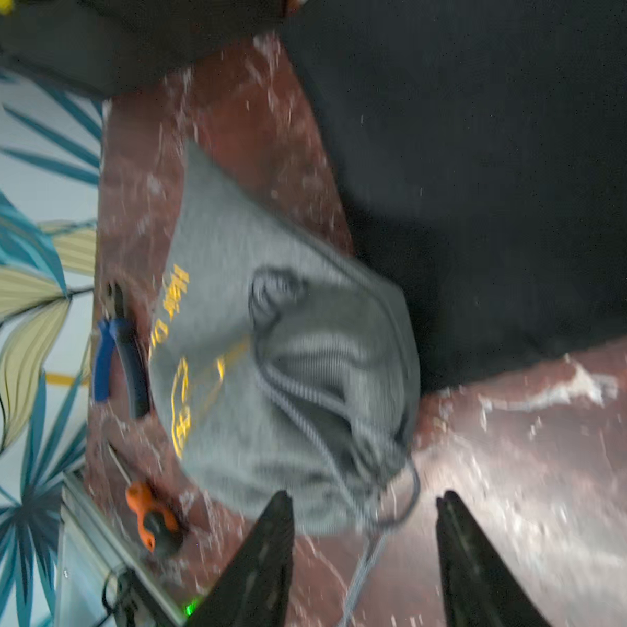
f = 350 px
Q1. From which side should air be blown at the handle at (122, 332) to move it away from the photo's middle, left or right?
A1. right

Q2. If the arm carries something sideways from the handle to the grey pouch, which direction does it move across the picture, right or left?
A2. right

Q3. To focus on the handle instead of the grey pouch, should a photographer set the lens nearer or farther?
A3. farther

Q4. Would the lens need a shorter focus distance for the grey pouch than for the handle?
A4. yes

